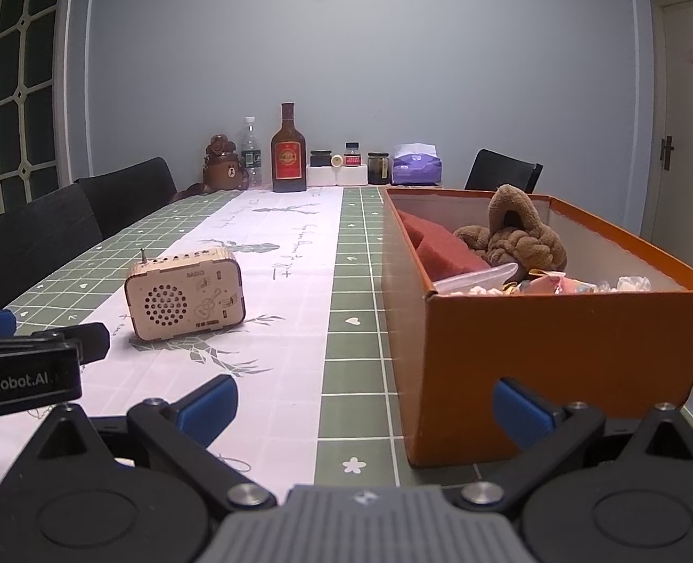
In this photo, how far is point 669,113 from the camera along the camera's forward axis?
189.7 centimetres

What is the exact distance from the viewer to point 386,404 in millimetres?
283

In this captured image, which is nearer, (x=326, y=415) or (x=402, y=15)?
(x=326, y=415)

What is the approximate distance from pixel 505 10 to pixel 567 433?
142.4 cm

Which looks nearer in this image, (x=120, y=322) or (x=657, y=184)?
(x=120, y=322)

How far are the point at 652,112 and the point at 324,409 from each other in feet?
5.408

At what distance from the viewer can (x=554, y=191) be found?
1.264m

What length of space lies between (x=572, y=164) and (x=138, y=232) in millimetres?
1364

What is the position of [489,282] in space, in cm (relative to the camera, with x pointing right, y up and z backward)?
(11.5, 0.0, -30.9)

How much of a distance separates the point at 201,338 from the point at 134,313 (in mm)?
71

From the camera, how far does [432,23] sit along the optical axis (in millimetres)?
1062

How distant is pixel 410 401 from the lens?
0.744ft

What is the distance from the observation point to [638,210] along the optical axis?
1.270 meters

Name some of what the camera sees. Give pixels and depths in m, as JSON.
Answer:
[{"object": "brown plush toy", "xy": [517, 240], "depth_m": 0.365}, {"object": "orange box", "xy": [560, 352], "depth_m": 0.188}, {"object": "red soft block", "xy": [442, 251], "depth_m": 0.347}, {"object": "wooden radio", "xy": [184, 293], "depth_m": 0.357}]

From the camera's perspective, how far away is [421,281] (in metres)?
0.196

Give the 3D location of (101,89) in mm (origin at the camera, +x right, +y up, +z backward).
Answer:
(-894, 688, -1120)

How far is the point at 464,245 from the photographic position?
394 mm

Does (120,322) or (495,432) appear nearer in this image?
(495,432)
